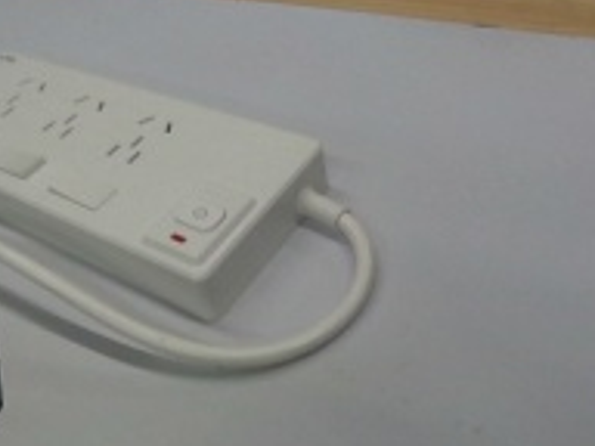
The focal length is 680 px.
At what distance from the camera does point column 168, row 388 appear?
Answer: 23.3cm.
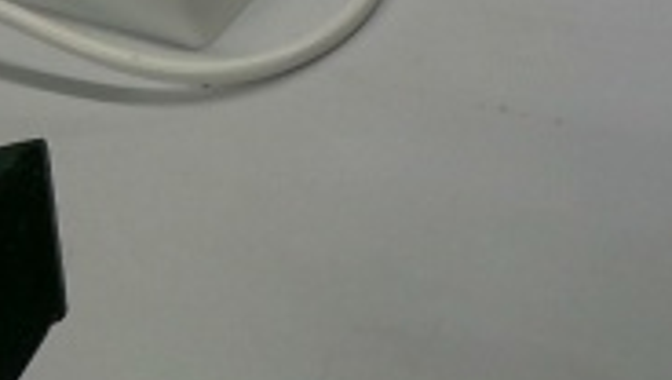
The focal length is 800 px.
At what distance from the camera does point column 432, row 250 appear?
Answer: 18.6cm.
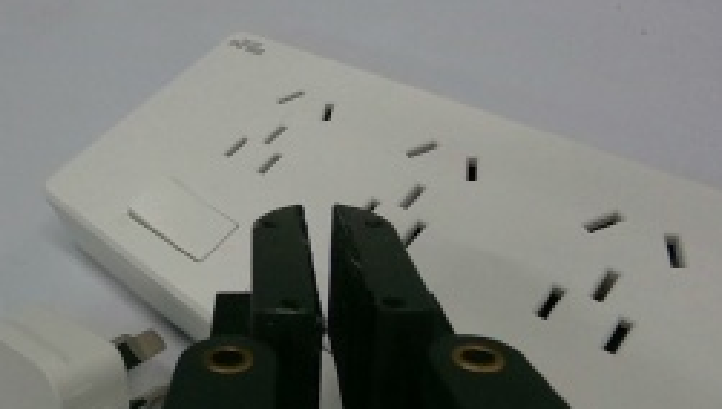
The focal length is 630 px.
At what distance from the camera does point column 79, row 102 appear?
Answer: 23.6cm.
